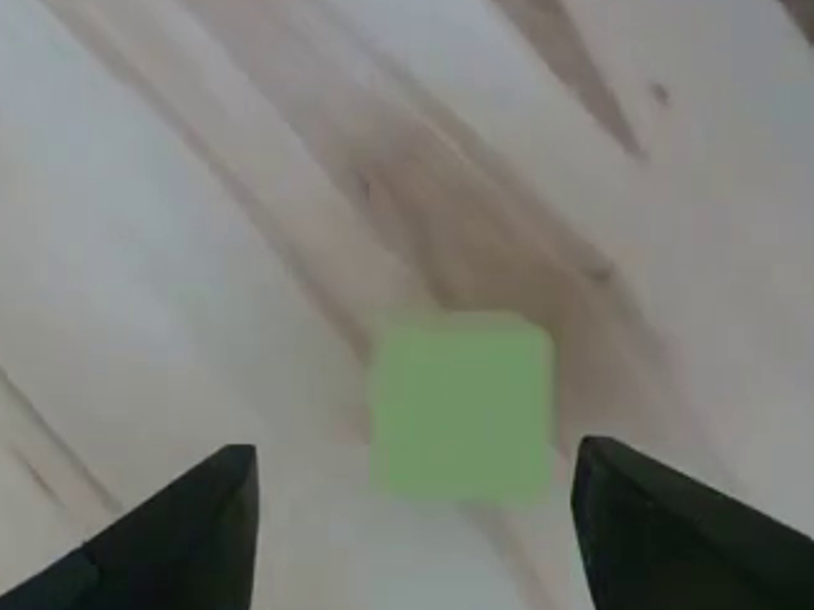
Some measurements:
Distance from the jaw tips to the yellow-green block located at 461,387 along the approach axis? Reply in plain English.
Along the gripper's pointing direction, the yellow-green block located at 461,387 lies ahead of the fingertips by 2.9 cm.
